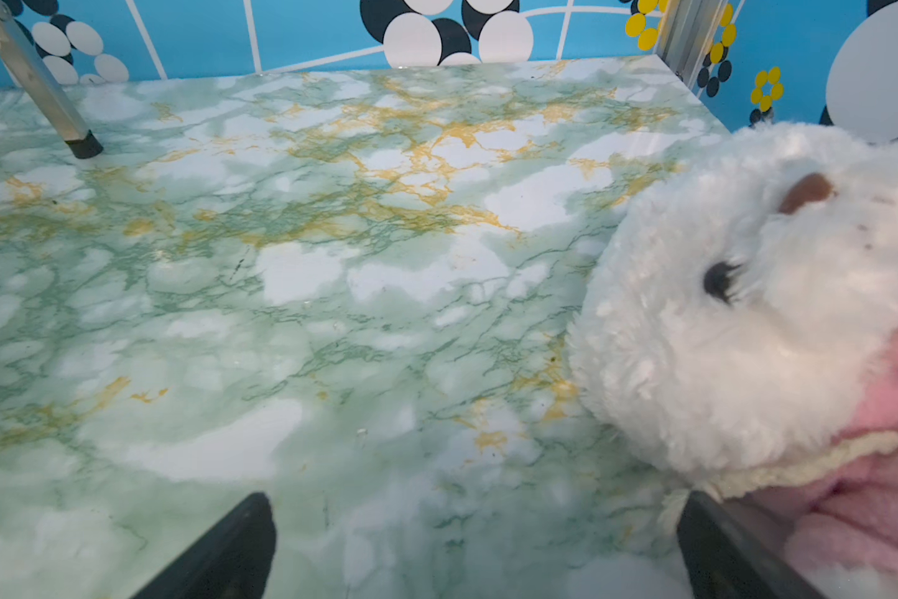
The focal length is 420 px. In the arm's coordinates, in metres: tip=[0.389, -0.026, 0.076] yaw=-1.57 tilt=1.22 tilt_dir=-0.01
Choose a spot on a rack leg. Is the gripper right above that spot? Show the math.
Rack leg: pixel (13, 55)
Spot straight below the gripper: (460, 577)
Offset right in the image: about -0.255 m
Offset up in the image: about 0.210 m
Image right, in the arm's axes = (cos(yaw), sin(yaw)) = (cos(-1.57), sin(-1.57)) = (0.001, -1.000)
Image up, in the arm's axes = (-sin(yaw), cos(yaw)) = (1.000, 0.001)
Move = offset right * image right + offset up * image up = -0.255 * (0.001, -1.000) + 0.210 * (1.000, 0.001) = (0.210, 0.255) m
New position = tip + move = (0.389, -0.026) + (0.210, 0.255) = (0.599, 0.229) m
Length of the move = sqrt(0.210^2 + 0.255^2) = 0.330 m
Lined up (within 0.02 m)? 0.330 >= 0.02, so no
